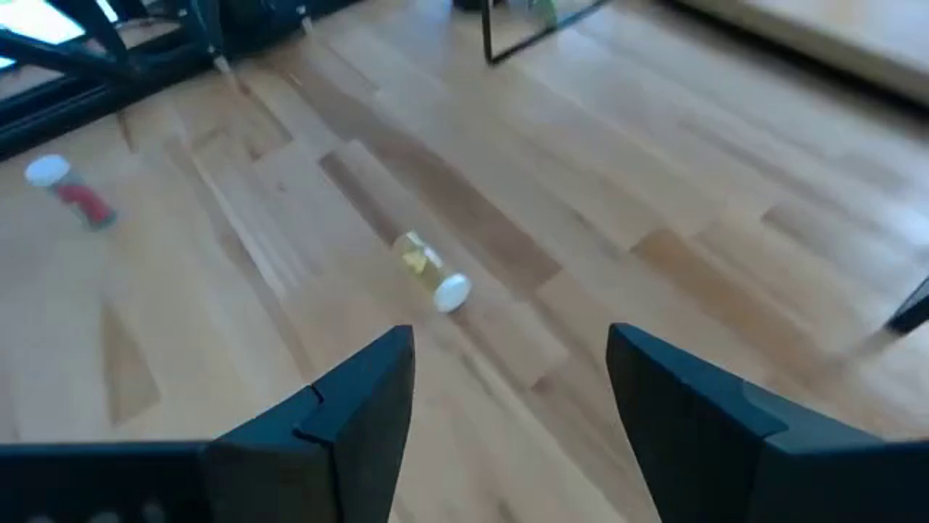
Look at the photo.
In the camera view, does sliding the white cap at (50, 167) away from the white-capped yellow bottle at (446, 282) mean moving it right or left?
left
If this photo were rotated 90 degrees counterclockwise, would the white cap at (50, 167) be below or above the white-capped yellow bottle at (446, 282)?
below
